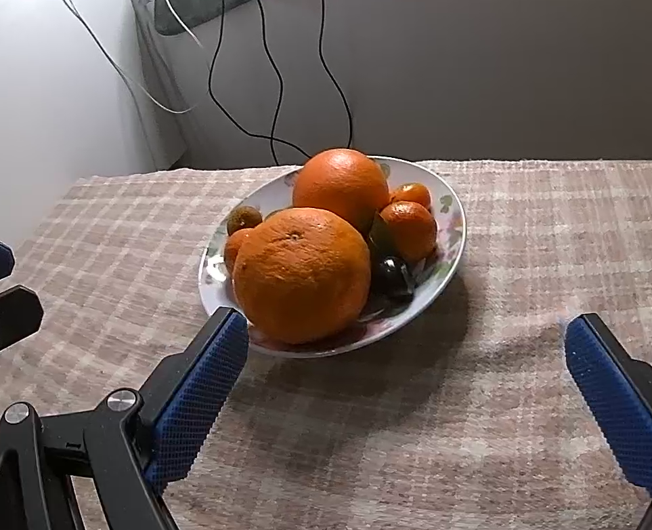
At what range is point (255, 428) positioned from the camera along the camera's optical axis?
21.9 centimetres

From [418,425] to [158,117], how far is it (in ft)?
2.491

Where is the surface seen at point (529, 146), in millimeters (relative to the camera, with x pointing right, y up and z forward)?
(323, 185, 588)

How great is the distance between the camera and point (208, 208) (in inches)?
15.56

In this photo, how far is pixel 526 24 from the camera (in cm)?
45.1

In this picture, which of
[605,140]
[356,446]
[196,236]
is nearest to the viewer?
[356,446]

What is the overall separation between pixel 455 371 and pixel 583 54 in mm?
513

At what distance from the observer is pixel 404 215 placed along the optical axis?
23.1cm

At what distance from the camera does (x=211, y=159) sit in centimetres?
82.4

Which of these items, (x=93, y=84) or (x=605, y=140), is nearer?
(x=605, y=140)

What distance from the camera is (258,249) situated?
207 millimetres

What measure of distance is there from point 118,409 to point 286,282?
123 mm

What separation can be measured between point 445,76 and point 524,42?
13.1 cm

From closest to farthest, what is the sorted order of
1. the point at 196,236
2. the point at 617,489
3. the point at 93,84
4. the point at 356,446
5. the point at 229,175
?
the point at 617,489, the point at 356,446, the point at 196,236, the point at 229,175, the point at 93,84

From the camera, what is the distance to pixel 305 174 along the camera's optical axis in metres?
0.265

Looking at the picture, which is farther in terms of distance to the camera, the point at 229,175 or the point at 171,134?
the point at 171,134

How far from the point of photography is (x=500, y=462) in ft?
0.549

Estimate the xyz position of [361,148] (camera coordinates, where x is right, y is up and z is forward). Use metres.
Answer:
(0.059, 0.199, 0.693)

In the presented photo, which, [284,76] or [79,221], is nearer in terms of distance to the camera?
[79,221]

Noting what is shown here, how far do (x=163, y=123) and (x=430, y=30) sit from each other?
21.41 inches

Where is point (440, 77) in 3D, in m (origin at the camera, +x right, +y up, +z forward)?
(0.165, 0.276, 0.555)

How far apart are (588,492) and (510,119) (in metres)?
0.565

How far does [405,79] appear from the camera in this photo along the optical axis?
0.577 metres
